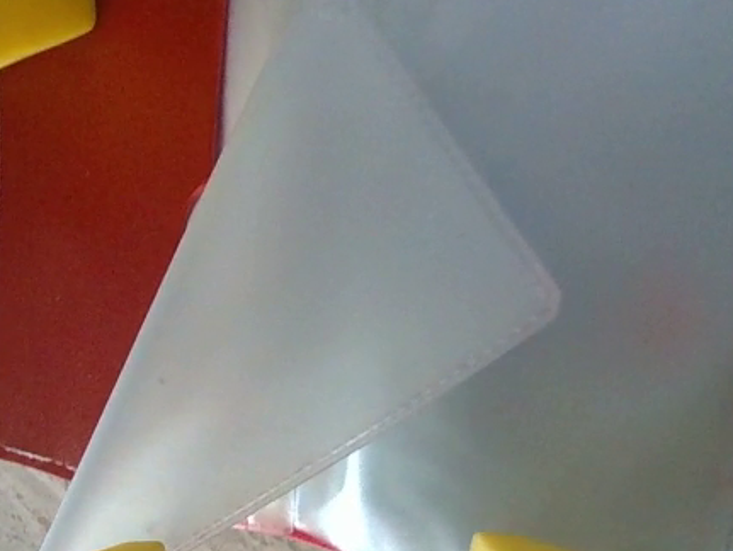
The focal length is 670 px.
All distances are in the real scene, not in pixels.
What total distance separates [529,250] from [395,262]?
20 mm

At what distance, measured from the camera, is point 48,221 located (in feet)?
0.43

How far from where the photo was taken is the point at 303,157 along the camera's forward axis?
4.19 inches

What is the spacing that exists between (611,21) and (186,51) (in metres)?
0.07

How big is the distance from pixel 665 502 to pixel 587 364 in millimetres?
22

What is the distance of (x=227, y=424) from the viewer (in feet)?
0.38

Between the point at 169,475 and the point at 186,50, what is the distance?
0.08 metres

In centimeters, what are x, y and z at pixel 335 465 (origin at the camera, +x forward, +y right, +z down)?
(11.3, -0.5, 3.3)

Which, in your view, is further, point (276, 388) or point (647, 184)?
point (276, 388)

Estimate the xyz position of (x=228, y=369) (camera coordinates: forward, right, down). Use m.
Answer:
(0.115, -0.024, 0.017)

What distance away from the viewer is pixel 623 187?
9.2cm

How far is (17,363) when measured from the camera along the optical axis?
0.467 ft

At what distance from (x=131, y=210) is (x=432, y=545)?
8.0cm

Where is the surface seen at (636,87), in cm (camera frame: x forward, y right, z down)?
(9.0, 3.5, -2.4)

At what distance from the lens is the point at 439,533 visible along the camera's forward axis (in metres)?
0.11

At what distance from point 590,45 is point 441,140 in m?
0.02

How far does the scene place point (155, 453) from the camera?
12.0 cm

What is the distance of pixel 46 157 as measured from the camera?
12.9 centimetres

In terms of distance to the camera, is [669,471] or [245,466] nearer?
[669,471]

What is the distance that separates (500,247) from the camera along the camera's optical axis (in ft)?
0.32
